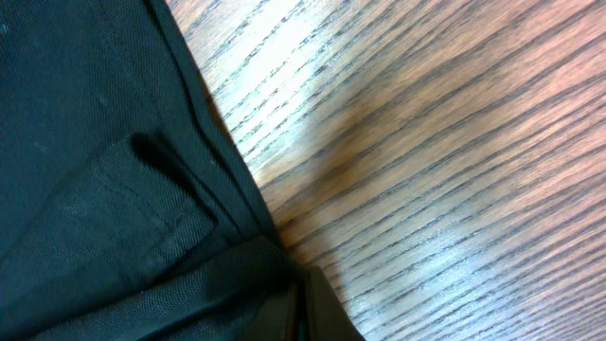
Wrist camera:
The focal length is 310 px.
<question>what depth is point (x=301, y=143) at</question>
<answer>The camera is separated from point (x=301, y=143) by 114 millimeters.</answer>
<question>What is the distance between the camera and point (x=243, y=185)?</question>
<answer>The distance between the lens and point (x=243, y=185) is 119 millimeters.</answer>
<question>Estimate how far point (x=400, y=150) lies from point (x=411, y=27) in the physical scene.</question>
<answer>Going straight from point (x=411, y=27) to point (x=400, y=150) covers 41 millimeters.</answer>
